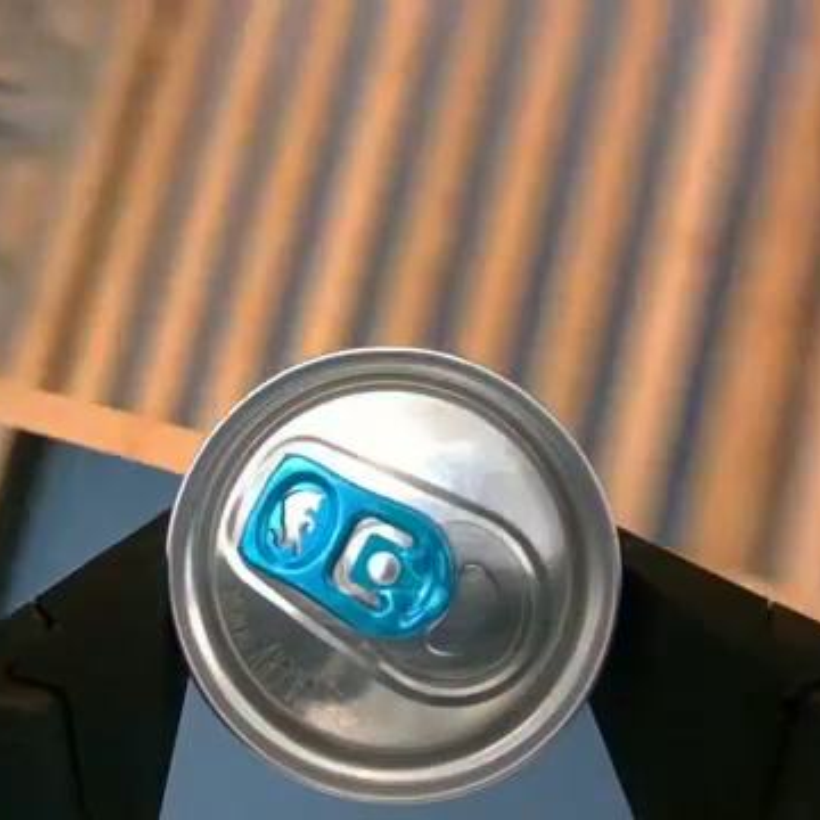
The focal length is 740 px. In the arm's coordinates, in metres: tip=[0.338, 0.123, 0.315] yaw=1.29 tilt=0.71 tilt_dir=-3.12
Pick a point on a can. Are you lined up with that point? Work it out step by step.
Can: at (397, 559)
Going straight down, the gripper lands at: (378, 545)
Gap right in the picture ≈ 0.006 m
Gap up in the picture ≈ -0.006 m
Picture right, in the arm's axes = (cos(yaw), sin(yaw)) = (cos(1.29), sin(1.29)) = (0.277, 0.961)
Picture up, in the arm's axes = (-sin(yaw), cos(yaw)) = (-0.961, 0.277)
Move = gap right * picture right + gap up * picture up = 0.006 * (0.277, 0.961) + (-0.006) * (-0.961, 0.277) = (0.007, 0.004) m
Target = tip + move = (0.338, 0.123) + (0.007, 0.004) = (0.345, 0.127) m
Length of the move = sqrt(0.007^2 + 0.004^2) = 0.008 m
Lined up (within 0.02 m)? 0.008 < 0.02, so yes
